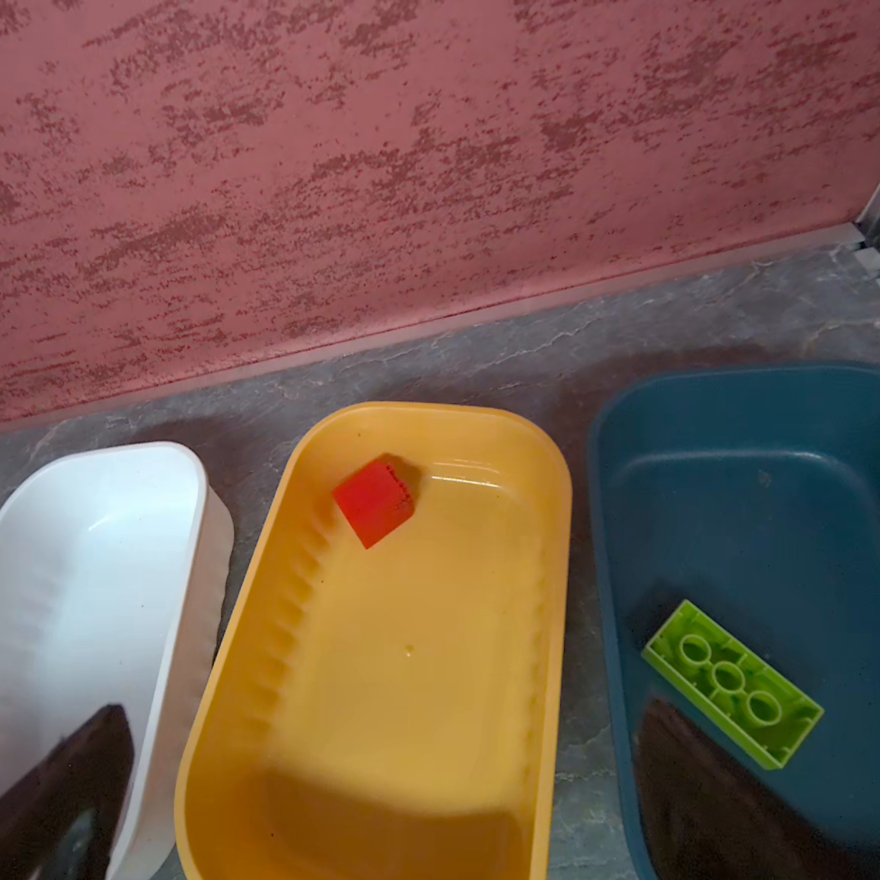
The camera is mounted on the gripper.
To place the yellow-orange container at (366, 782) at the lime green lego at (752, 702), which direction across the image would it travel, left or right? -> right
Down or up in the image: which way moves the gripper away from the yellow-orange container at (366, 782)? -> up
